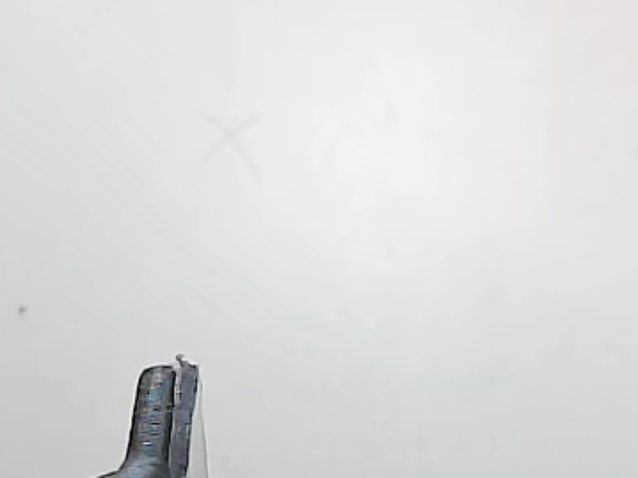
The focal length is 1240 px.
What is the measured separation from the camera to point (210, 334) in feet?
0.732

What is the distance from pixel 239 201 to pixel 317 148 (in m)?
0.019

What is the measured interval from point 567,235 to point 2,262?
0.110 metres

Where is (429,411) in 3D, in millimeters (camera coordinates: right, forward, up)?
(20, 224, -32)

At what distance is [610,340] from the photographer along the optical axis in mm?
235

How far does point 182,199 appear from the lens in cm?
23.2

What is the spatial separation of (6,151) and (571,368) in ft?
0.382

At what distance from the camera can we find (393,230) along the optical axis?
0.236 m

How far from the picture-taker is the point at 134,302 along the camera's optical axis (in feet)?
0.731

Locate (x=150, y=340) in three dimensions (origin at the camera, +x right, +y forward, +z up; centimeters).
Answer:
(-3.1, 22.1, -1.8)

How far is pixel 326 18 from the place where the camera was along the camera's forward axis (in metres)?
0.252

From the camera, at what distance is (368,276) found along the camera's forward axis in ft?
0.761

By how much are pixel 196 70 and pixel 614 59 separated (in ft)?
0.298

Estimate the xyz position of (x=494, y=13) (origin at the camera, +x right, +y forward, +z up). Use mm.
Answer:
(38, 259, 49)

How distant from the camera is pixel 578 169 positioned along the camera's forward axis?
9.77 inches

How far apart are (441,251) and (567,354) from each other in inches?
1.26

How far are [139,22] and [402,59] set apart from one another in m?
0.054

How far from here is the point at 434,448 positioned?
0.222 m
